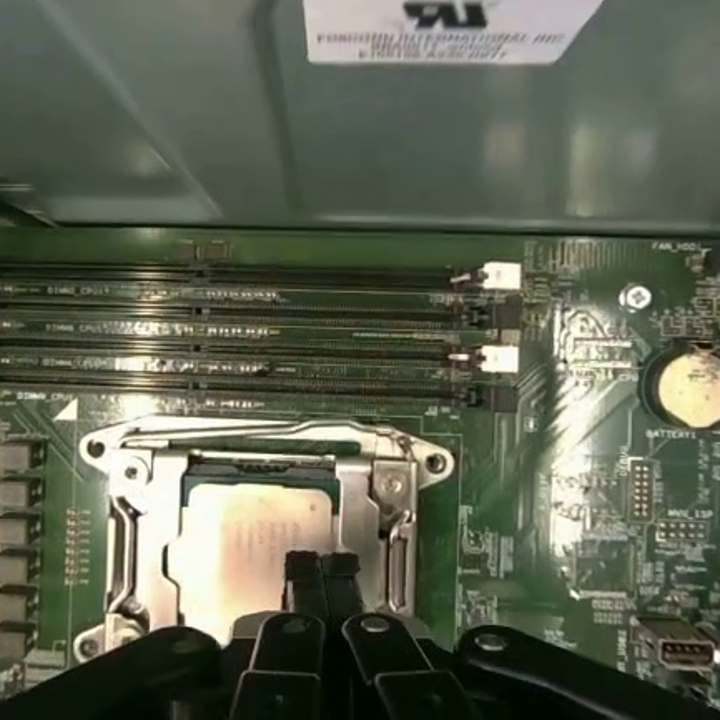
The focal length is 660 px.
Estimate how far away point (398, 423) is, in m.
0.179
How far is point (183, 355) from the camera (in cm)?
18.3
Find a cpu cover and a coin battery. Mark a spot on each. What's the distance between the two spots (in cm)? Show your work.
Cpu cover: at (137, 529), depth ≈ 17.9 cm
Coin battery: at (690, 389), depth ≈ 17.0 cm
Offset in the image plane ≈ 15.0 cm
Depth offset = 17.9 − 17.0 = 0.9 cm
Total distance = √(offset in the image plane² + depth offset²) = √(15.0² + 0.9²) = 15.0 cm
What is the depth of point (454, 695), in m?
0.089
